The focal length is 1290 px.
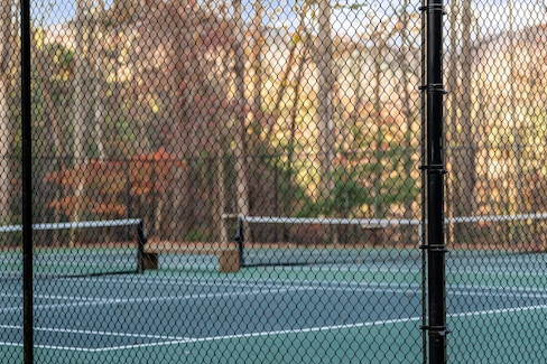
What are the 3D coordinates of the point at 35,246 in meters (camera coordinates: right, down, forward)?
(-5.35, 1.46, 28.94)

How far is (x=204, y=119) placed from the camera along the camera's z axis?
3324 centimetres

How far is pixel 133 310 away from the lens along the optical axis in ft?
49.6

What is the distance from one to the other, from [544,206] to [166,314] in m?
15.8

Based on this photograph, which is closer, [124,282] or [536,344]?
[536,344]

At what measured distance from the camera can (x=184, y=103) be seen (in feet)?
112

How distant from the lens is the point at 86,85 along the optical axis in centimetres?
3438

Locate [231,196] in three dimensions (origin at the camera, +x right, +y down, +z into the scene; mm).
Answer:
(-1073, 372, 33015)

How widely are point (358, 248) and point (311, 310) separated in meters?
14.5

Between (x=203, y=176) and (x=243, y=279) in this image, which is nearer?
(x=243, y=279)

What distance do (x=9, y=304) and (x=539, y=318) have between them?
265 inches

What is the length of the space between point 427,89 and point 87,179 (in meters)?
26.3

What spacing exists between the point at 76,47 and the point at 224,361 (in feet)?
70.3

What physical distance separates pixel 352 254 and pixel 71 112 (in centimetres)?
1261

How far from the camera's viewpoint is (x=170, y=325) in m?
13.5

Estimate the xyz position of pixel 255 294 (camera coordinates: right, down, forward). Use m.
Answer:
(-0.25, 1.54, 17.75)

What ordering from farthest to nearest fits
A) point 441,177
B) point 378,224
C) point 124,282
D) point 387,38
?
point 387,38
point 378,224
point 124,282
point 441,177

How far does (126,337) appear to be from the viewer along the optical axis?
12.1 m

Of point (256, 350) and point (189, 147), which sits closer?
point (256, 350)

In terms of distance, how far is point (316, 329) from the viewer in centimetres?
1289

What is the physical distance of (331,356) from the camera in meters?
10.6

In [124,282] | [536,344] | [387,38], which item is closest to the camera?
[536,344]

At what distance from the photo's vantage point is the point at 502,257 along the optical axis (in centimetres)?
2309
